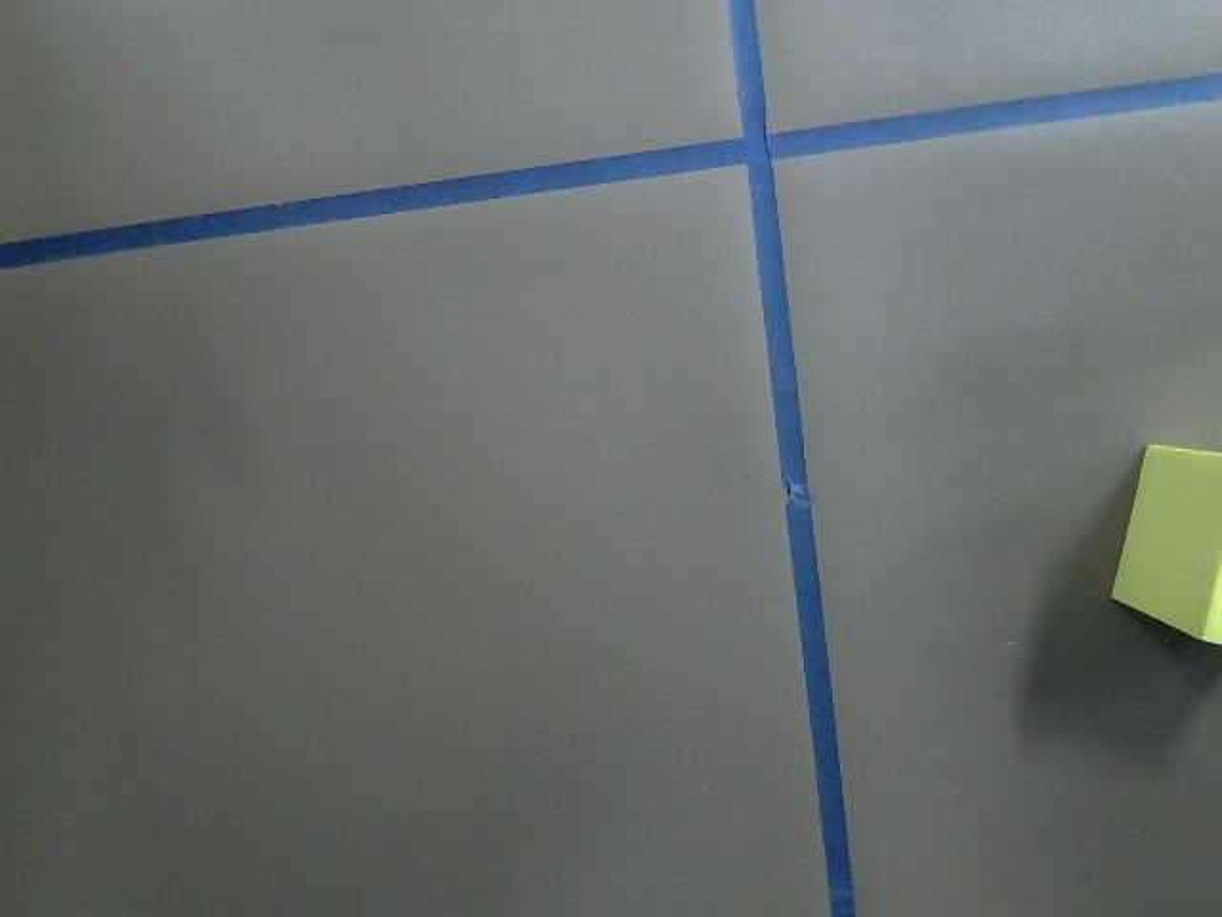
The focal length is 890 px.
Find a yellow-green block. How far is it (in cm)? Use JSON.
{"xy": [1169, 577], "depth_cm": 31.7}
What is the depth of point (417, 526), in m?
0.359
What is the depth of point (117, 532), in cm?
36.4
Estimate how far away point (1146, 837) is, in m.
0.358
